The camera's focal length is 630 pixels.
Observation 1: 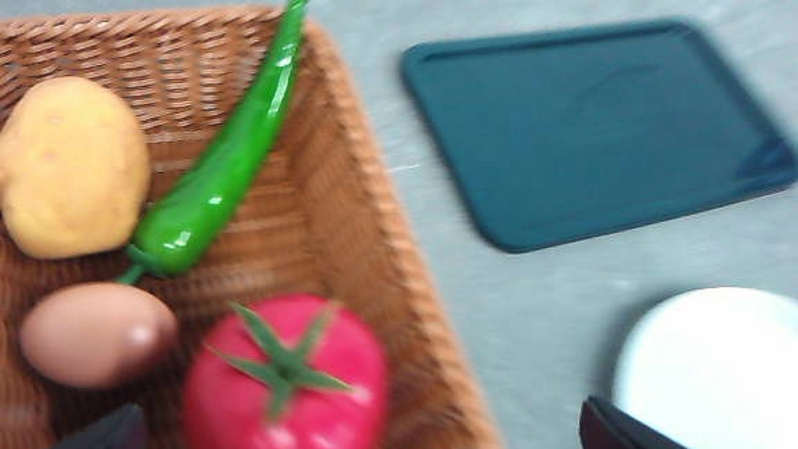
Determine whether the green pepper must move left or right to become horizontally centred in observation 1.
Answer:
Right
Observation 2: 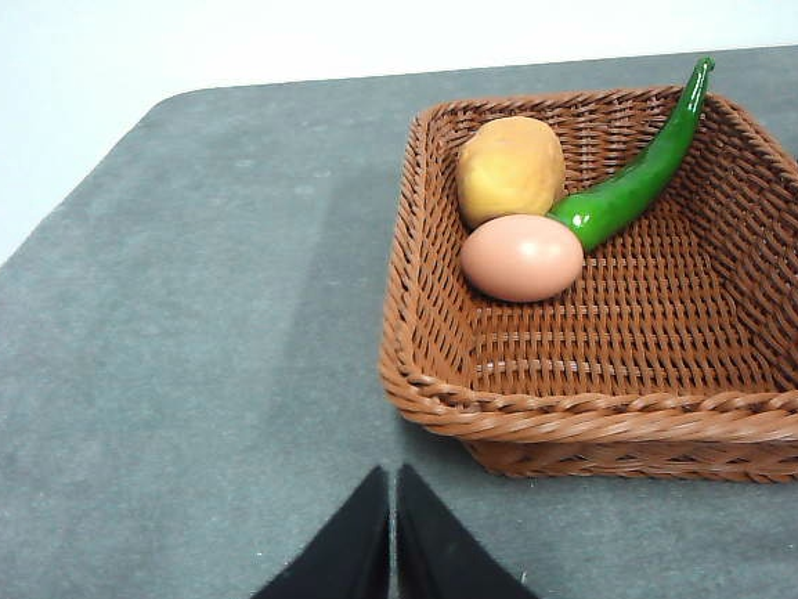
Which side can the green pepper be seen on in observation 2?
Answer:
Right
